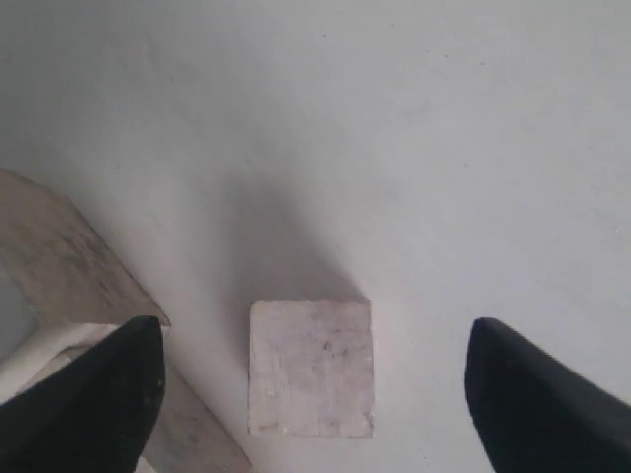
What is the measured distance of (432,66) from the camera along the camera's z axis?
0.202 meters

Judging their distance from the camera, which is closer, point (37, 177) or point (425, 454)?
point (425, 454)

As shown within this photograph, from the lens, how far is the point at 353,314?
0.147 metres

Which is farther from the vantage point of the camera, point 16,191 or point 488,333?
point 16,191

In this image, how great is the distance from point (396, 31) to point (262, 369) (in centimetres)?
14.8

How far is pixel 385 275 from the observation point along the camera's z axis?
0.612ft

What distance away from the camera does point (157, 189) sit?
208mm

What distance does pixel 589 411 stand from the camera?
0.078 m

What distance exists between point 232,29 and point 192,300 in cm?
12.1

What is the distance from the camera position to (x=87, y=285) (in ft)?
0.528

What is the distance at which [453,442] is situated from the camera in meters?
0.171

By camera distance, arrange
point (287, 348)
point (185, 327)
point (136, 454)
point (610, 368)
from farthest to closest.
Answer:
point (185, 327) > point (610, 368) > point (287, 348) > point (136, 454)

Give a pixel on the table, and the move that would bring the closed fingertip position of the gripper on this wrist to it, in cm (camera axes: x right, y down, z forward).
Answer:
(444, 148), offset (5.2, -5.9, 7.4)

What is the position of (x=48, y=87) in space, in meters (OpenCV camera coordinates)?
(-0.122, -0.060, 0.227)

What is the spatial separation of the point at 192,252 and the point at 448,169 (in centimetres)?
10.8

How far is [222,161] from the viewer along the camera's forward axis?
0.678ft

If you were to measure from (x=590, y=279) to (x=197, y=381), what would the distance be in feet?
0.494

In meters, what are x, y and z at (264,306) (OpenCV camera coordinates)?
(-0.016, 0.028, 0.153)

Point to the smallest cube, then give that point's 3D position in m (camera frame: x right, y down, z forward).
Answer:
[311, 372], at (-0.001, 0.047, 0.146)
